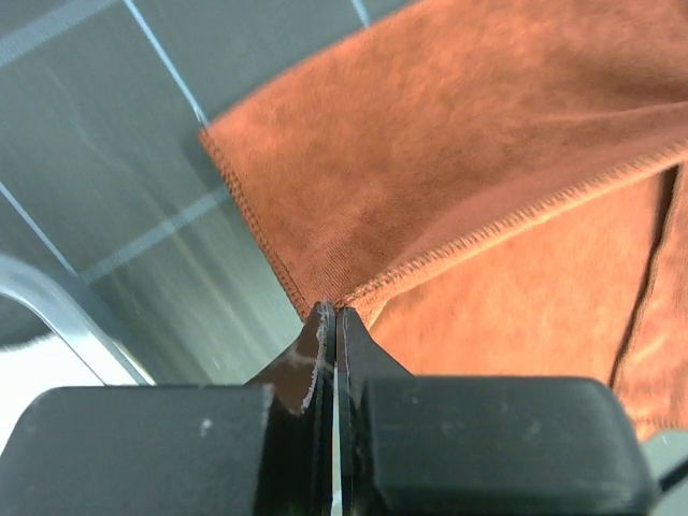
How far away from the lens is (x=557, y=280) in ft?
0.97

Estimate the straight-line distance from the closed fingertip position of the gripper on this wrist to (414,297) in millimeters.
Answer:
132

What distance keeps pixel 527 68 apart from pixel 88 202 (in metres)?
0.26

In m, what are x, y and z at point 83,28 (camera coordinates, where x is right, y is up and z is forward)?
(-0.128, 0.113, 0.204)

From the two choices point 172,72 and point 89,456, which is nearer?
point 89,456

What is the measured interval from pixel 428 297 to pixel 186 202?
0.16 m

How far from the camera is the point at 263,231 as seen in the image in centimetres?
21.6

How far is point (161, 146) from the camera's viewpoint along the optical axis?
0.22m

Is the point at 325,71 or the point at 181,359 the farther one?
the point at 181,359

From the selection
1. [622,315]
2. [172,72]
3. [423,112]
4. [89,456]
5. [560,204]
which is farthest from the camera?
[622,315]

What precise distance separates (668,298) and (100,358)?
1.250 ft

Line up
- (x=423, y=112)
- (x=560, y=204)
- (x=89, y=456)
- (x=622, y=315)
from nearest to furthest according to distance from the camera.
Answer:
(x=89, y=456)
(x=560, y=204)
(x=423, y=112)
(x=622, y=315)

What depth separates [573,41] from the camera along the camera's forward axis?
244 mm

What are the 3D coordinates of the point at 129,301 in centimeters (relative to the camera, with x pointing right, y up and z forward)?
(-12.2, -2.3, 23.7)

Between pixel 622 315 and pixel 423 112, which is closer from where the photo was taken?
pixel 423 112

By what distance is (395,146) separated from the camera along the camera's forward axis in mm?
236

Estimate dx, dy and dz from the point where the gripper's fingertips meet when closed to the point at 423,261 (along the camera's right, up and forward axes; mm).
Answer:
(34, 18, 18)

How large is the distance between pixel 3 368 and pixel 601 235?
0.37 metres

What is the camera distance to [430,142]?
0.24 metres

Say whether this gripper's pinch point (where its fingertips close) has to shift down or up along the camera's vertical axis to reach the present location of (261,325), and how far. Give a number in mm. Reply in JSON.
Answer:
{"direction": "down", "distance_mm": 21}

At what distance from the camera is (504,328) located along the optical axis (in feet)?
0.95

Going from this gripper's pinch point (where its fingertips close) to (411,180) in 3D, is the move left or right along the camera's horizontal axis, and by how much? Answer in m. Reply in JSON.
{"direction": "right", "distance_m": 0.040}

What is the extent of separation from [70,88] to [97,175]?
43 mm

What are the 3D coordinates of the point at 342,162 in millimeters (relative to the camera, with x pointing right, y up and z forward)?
(-1, 53, 232)

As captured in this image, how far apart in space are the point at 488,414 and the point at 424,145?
0.726ft

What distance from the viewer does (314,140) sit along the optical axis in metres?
0.23

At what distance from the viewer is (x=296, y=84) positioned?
22.7 cm
